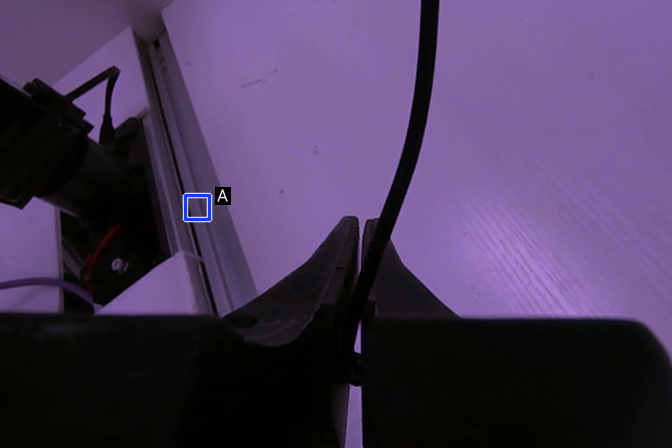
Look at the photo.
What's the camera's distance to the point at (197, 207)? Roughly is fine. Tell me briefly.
It's about 42 centimetres away.

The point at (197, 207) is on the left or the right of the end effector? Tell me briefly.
Left for the point at (197, 207).

